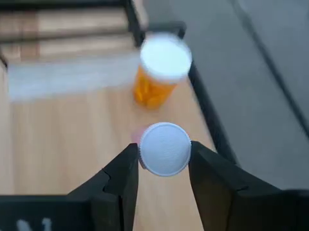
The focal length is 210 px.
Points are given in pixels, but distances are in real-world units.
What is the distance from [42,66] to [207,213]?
211 mm

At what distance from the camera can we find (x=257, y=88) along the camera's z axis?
160.5 centimetres

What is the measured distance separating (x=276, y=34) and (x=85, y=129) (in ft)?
7.190

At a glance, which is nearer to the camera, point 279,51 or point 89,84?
point 89,84

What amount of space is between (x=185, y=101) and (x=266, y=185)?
179mm

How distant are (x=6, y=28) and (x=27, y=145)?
1.074 feet

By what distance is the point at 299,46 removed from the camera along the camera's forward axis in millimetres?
1916

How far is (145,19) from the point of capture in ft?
1.524

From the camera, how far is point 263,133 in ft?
4.763

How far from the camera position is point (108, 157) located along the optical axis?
19.6 centimetres

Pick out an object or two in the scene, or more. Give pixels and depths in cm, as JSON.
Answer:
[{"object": "pink bottle", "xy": [164, 149], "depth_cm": 10.0}]

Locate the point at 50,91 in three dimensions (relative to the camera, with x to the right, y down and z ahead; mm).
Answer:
(-106, -25, 205)

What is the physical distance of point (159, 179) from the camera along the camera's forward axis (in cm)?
19.9

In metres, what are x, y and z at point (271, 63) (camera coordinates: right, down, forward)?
(0.946, -0.427, 1.749)

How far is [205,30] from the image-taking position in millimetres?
1714

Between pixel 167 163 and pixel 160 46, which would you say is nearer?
pixel 167 163

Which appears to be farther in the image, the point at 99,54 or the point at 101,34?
the point at 101,34

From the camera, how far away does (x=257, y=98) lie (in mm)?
1565
